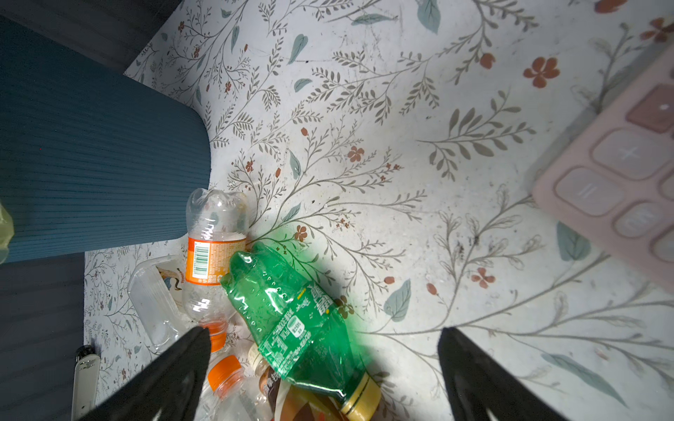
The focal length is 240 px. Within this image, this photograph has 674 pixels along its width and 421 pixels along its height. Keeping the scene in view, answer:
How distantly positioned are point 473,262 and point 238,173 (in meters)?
0.258

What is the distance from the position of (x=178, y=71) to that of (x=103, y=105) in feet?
0.638

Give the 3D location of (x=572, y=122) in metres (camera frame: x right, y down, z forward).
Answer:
(0.142, -0.045, 0.136)

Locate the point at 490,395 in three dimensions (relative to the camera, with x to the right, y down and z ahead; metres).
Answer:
(0.047, 0.050, 0.067)

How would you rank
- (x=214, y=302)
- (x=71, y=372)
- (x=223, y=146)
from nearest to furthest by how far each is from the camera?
1. (x=214, y=302)
2. (x=223, y=146)
3. (x=71, y=372)

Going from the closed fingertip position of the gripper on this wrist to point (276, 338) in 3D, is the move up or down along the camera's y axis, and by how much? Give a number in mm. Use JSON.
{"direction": "down", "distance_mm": 50}

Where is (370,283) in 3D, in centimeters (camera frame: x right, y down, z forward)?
(3.8, 6.1, 19.6)

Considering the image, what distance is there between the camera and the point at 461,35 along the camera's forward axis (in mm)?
168

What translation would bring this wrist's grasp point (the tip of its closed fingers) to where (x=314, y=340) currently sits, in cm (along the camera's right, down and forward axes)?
(-0.8, 4.9, 9.3)

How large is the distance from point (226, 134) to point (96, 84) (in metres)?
0.126

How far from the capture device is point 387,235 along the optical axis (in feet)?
0.623

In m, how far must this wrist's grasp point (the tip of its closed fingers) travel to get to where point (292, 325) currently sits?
0.107

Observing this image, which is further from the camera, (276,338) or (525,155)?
(276,338)

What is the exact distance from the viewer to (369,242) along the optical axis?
0.198m

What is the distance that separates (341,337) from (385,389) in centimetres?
5.0

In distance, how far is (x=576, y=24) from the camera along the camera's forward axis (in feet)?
0.448

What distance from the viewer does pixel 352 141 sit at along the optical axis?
0.211 m

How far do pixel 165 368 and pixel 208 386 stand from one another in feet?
0.753

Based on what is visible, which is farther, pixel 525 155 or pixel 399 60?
pixel 399 60

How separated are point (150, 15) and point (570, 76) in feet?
2.009

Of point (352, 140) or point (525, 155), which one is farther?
point (352, 140)

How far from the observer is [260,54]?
28.2cm

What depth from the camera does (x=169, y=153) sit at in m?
0.280

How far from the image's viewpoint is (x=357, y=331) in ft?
0.657

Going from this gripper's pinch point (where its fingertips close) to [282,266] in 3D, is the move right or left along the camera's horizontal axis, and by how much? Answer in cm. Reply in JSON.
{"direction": "left", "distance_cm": 3.8}

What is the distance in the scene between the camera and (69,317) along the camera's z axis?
0.601 metres

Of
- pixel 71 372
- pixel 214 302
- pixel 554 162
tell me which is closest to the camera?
pixel 554 162
